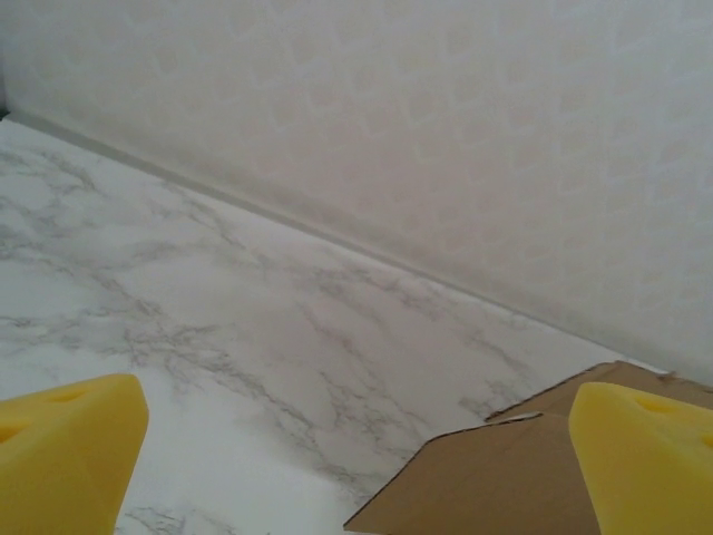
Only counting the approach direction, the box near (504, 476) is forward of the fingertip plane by 78mm.
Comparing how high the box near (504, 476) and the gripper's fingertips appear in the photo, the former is lower.
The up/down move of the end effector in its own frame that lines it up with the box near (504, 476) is 137mm down.
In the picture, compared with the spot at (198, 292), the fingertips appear lower.
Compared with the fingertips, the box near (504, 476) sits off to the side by 77mm right.
